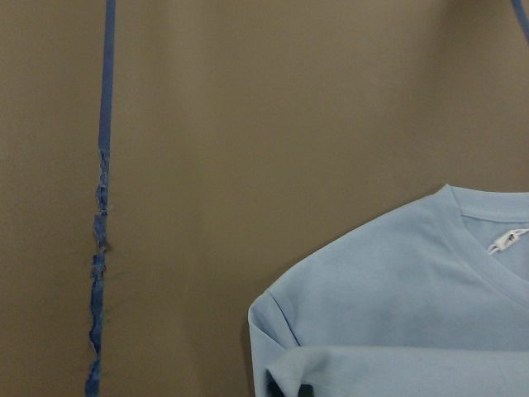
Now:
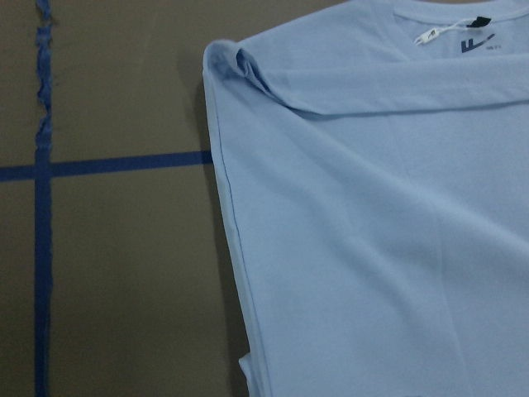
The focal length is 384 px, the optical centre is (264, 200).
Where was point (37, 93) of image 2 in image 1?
[89, 333]
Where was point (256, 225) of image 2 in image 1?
out of view
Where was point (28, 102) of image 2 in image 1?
[80, 342]
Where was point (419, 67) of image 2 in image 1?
[493, 285]
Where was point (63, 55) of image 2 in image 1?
[114, 286]
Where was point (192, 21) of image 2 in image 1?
[239, 239]
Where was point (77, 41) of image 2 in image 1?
[128, 270]
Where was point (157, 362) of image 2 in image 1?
out of view
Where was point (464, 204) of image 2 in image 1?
out of view
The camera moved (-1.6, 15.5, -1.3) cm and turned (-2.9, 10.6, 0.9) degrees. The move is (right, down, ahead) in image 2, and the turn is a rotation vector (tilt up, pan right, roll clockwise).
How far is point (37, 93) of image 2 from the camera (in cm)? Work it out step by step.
Match in image 1: (89, 333)
Lens distortion: small
With the camera's turn undone = (89, 333) rotated by (2.9, -10.6, -0.9) degrees = (1, 328)
Shift in y = 328 − 93 = 235 px
Pixels from centre = 328 − 200 = 128 px
Depth = (focal length × move down − pixels from centre × move ahead) / shift = (384 × 15.5 − 128 × (-1.3)) / 235 = (5952 − (-166.4)) / 235 = 6118.4 / 235 = 26.0 cm
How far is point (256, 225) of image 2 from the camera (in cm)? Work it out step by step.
Match in image 1: out of view, so can't triangulate
Estimated depth ≈ 25.5 cm
